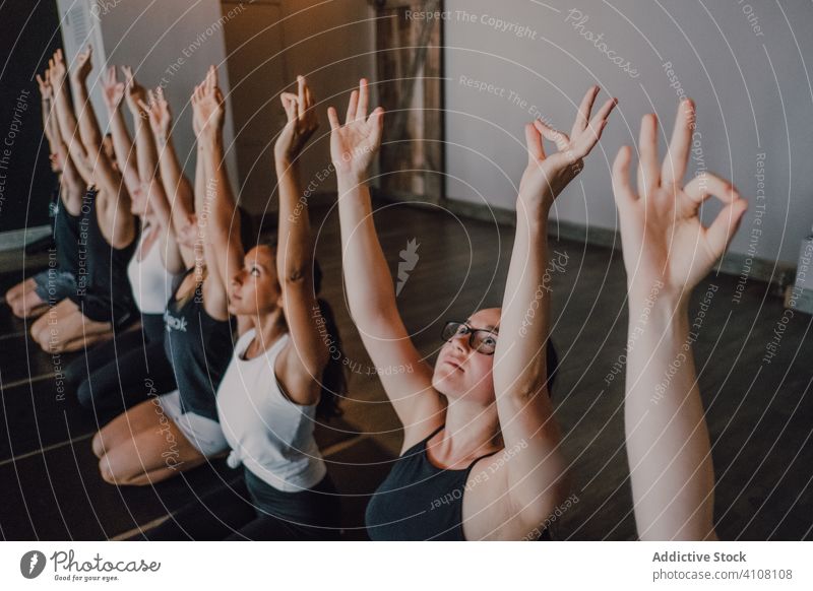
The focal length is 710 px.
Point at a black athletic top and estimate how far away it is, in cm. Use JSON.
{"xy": [196, 352], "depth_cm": 214.1}
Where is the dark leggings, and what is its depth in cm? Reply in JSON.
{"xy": [256, 515], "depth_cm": 198.1}
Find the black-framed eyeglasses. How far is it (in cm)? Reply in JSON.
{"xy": [474, 334], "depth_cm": 155.3}
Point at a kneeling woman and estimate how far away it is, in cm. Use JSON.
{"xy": [269, 357], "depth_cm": 195.4}
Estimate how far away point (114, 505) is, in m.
2.20
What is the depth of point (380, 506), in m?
1.74
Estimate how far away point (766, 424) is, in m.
2.30
